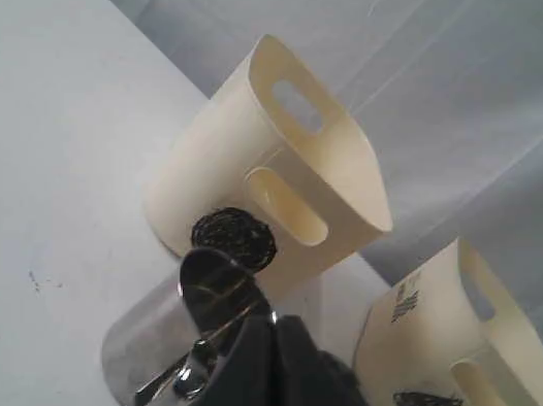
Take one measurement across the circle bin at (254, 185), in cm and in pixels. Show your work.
Actual size ≈ 16.6 cm
Edge pixels: (196, 116), (340, 260)
Apparent size = √((340 − 196)² + (260 − 116)²) = 204 px
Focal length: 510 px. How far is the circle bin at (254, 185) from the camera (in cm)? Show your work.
Distance = focal length × actual size / apparent size = 510 × 16.6 / 204 = 41.5 cm
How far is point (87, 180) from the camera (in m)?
0.41
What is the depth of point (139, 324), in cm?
30.0
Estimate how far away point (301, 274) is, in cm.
41.8
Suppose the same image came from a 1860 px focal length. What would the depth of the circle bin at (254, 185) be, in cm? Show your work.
Distance = focal length × actual size / apparent size = 1860 × 16.6 / 204 = 151.4 cm
